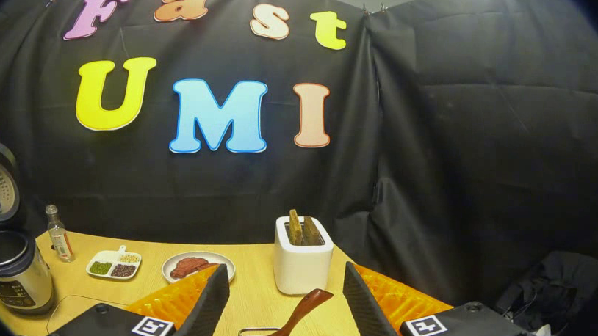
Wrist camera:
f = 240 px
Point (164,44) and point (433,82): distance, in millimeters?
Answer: Approx. 1105 mm
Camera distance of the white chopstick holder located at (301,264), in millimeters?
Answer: Approx. 478 mm
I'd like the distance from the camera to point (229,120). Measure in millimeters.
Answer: Approx. 849 mm
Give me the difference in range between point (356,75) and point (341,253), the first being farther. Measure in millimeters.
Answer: Approx. 344 mm
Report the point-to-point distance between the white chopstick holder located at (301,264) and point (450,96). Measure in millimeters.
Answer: Approx. 852 mm
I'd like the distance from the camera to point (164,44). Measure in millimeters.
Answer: Approx. 700 mm
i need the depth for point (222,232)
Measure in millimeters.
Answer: Approx. 873 mm
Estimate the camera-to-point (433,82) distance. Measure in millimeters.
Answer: Approx. 809 mm
